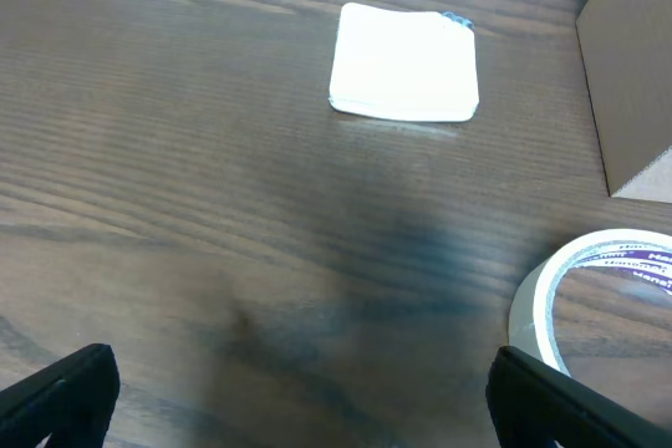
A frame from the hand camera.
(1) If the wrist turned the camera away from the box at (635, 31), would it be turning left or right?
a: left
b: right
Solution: a
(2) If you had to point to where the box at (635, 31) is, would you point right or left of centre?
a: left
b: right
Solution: b
